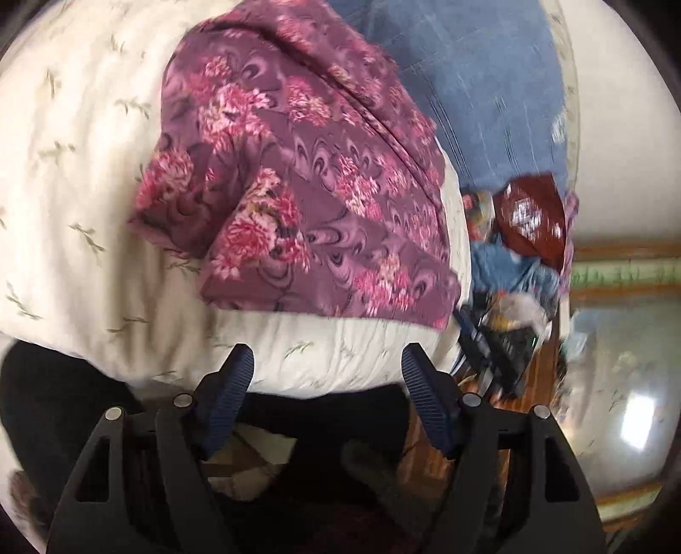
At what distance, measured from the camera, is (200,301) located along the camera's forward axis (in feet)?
0.480

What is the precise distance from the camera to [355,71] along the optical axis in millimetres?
206

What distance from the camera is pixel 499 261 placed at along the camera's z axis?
64.9 centimetres

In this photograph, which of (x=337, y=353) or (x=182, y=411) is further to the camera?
(x=337, y=353)

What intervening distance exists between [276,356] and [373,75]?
1.035 ft

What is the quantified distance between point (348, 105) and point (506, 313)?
26.99 inches

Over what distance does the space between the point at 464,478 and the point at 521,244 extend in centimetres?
83.0

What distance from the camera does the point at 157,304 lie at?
127 millimetres

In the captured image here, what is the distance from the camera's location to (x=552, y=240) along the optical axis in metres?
0.592

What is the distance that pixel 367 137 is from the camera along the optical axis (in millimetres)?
249

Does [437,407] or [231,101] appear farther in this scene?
[231,101]

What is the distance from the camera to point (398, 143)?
29.1 cm

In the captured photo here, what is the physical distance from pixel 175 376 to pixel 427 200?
1.260 feet

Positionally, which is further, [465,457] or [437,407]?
[437,407]

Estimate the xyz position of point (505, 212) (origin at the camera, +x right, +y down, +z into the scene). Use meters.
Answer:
(0.512, -0.205, 0.638)

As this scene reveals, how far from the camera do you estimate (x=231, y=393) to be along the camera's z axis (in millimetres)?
85

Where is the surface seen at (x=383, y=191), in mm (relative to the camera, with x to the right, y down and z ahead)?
(56, -98, 269)
